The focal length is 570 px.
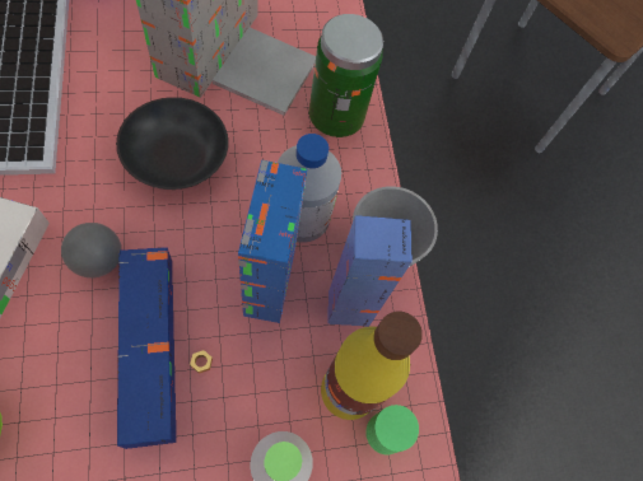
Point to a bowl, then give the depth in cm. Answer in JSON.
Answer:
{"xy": [172, 143], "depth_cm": 68.0}

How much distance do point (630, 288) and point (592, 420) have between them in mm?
435

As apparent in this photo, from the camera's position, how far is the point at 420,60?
1957mm

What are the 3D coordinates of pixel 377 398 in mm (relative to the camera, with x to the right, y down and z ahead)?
(45, 126, 449)

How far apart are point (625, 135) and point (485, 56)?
55.0 cm

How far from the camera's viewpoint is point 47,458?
1.753ft

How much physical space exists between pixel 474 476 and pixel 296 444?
43.89 inches

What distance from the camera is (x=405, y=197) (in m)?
0.606

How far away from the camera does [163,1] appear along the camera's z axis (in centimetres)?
59.3

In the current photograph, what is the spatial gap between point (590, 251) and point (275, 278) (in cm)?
150.8

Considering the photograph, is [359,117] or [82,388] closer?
[82,388]

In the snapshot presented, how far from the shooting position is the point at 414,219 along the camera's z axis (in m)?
0.619

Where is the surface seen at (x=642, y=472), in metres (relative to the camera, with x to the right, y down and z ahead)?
(0.850, 0.615, 1.464)

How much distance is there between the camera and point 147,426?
1.698 ft

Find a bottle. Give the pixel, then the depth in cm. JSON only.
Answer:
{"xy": [316, 183], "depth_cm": 55.0}

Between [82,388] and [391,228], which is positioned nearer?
[391,228]

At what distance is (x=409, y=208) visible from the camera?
0.615 meters

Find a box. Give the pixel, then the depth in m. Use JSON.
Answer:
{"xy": [145, 349], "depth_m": 0.546}

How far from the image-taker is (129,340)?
0.548 meters
